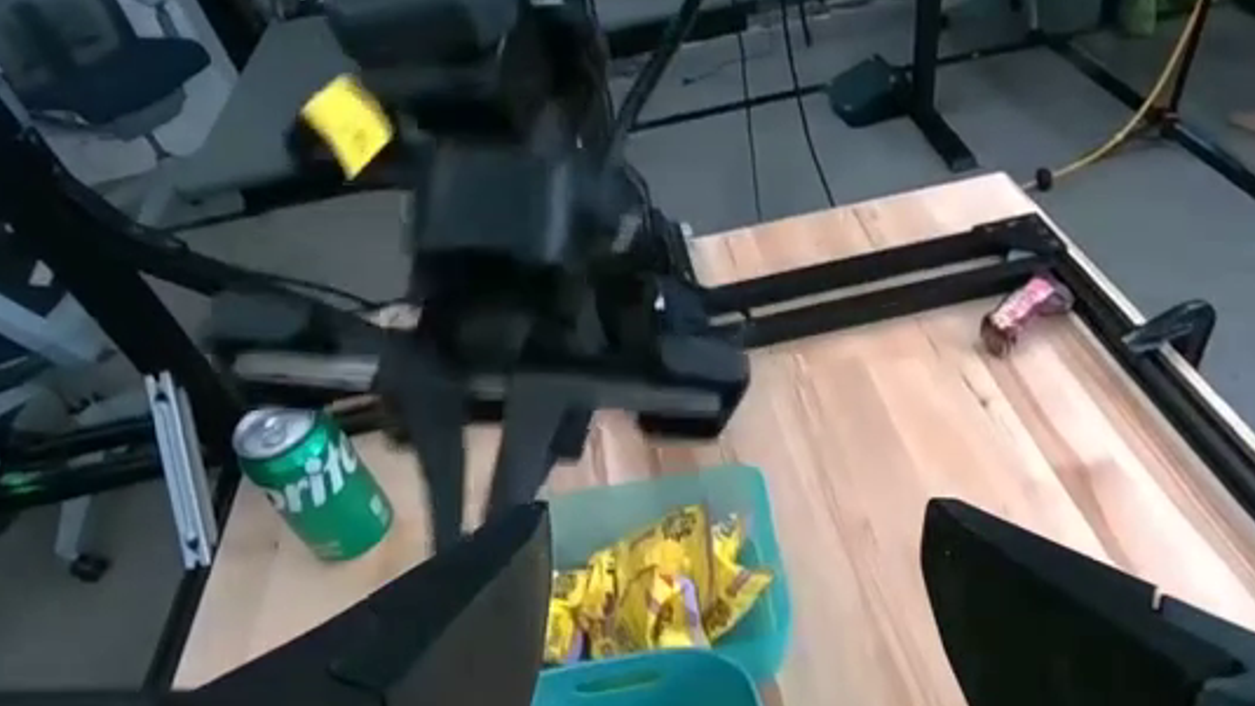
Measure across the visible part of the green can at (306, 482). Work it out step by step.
Real size ≈ 6.2 cm
Edge pixels: (277, 508), (350, 445)
Apparent size = √((350 - 277)² + (508 - 445)²) = 96 px
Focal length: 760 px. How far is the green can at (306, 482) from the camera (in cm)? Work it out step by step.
Distance from the camera = focal length · real size / apparent size = 760 · 6.2 / 96 = 49.1 cm
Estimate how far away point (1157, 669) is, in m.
0.062
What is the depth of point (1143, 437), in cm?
53.8
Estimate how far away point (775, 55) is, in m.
3.137
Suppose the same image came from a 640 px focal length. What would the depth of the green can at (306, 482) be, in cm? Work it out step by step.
Distance from the camera = focal length · real size / apparent size = 640 · 6.2 / 96 = 41.3 cm
